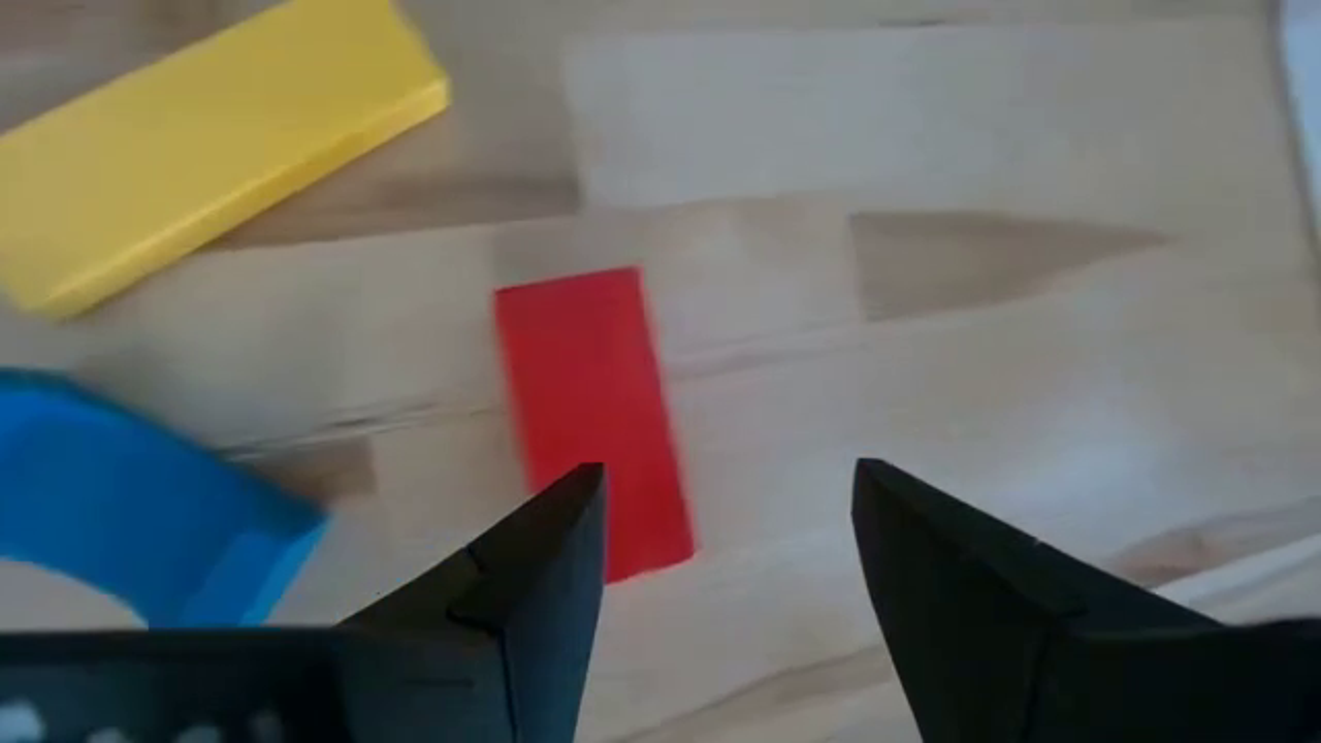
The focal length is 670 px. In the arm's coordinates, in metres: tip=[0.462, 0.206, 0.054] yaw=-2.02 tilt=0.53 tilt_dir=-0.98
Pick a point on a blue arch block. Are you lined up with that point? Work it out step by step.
Blue arch block: pixel (139, 517)
Where the gripper would land: (682, 476)
Gap right in the picture ≈ -0.101 m
Gap up in the picture ≈ -0.007 m
Picture right, in the arm's axes = (cos(yaw), sin(yaw)) = (cos(-2.02), sin(-2.02)) = (-0.434, -0.901)
Picture up, in the arm's axes = (-sin(yaw), cos(yaw)) = (0.901, -0.434)
Move = gap right × picture right + gap up × picture up = -0.101 × (-0.434, -0.901) + (-0.007) × (0.901, -0.434) = (0.038, 0.094) m
Goal = tip + move = (0.462, 0.206) + (0.038, 0.094) = (0.500, 0.300) m
Distance to move = √(0.038² + 0.094²) = 0.101 m
Lined up (within 0.02 m)? 0.101 ≥ 0.02, so no
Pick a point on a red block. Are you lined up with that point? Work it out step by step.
Red block: pixel (574, 337)
Where the gripper would land: (682, 476)
Gap right in the picture ≈ -0.022 m
Gap up in the picture ≈ 0.027 m
Picture right, in the arm's axes = (cos(yaw), sin(yaw)) = (cos(-2.02), sin(-2.02)) = (-0.434, -0.901)
Picture up, in the arm's axes = (-sin(yaw), cos(yaw)) = (0.901, -0.434)
Move = gap right × picture right + gap up × picture up = -0.022 × (-0.434, -0.901) + 0.027 × (0.901, -0.434) = (0.034, 0.008) m
Goal = tip + move = (0.462, 0.206) + (0.034, 0.008) = (0.496, 0.214) m
Distance to move = √(0.034² + 0.008²) = 0.035 m
Lined up (within 0.02 m)? 0.035 ≥ 0.02, so no
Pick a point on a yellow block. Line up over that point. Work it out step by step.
Yellow block: pixel (186, 145)
Where the gripper would land: (682, 476)
Gap right in the picture ≈ -0.096 m
Gap up in the picture ≈ 0.064 m
Picture right, in the arm's axes = (cos(yaw), sin(yaw)) = (cos(-2.02), sin(-2.02)) = (-0.434, -0.901)
Picture up, in the arm's axes = (-sin(yaw), cos(yaw)) = (0.901, -0.434)
Move = gap right × picture right + gap up × picture up = -0.096 × (-0.434, -0.901) + 0.064 × (0.901, -0.434) = (0.099, 0.059) m
Goal = tip + move = (0.462, 0.206) + (0.099, 0.059) = (0.561, 0.265) m
Distance to move = √(0.099² + 0.059²) = 0.115 m
Lined up to begin with (within 0.02 m)? 0.115 ≥ 0.02, so no
